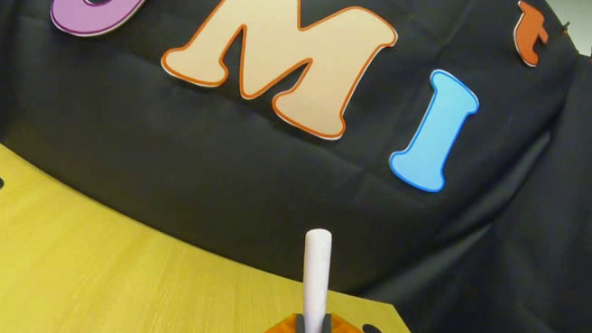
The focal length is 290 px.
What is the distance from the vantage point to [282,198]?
55.3 cm

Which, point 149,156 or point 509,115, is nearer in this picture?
point 149,156

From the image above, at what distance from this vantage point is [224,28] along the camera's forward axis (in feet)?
1.387

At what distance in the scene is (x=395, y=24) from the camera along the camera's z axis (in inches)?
18.96

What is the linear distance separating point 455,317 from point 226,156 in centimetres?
73.2

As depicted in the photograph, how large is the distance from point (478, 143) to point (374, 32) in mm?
381

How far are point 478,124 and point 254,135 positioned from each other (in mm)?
506

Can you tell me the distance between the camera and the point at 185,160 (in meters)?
0.494

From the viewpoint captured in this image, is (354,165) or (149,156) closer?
(149,156)

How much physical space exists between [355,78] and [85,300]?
60.1cm

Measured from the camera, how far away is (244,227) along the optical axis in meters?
0.563

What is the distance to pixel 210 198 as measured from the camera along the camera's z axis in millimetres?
529

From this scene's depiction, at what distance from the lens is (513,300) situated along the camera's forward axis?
488 millimetres

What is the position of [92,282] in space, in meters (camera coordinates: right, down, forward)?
(-0.312, 0.183, 0.320)

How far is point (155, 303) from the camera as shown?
0.355 meters

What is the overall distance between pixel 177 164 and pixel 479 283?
30.94 inches

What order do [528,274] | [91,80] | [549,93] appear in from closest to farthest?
[91,80]
[528,274]
[549,93]

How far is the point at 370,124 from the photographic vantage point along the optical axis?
0.537 m

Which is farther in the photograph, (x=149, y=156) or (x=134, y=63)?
(x=149, y=156)

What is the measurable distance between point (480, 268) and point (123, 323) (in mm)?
810

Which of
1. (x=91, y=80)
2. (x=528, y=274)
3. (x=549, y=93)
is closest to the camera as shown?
(x=91, y=80)

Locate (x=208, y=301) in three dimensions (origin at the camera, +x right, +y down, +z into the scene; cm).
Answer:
(-15.4, 25.4, 42.2)

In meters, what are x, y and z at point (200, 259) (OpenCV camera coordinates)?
(-0.195, 0.207, 0.531)
